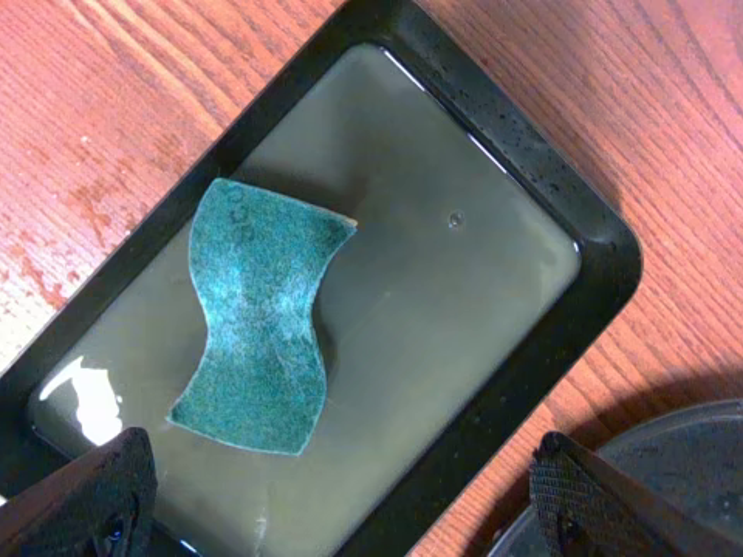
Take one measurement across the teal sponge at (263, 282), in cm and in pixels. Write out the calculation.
Actual size ~ 11.7 cm
Opposite edges: (234, 446), (280, 194)
Size in pixels = sqrt((280 - 234)**2 + (446 - 194)**2) = 256 px
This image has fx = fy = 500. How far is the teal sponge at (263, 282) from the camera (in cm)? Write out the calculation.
Depth = focal length * actual size / size in pixels = 500 * 11.7 / 256 = 22.9 cm
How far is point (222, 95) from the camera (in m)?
0.25
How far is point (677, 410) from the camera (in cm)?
29.0
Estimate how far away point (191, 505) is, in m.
0.26
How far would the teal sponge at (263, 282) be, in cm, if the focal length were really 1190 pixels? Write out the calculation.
Depth = focal length * actual size / size in pixels = 1190 * 11.7 / 256 = 54.4 cm
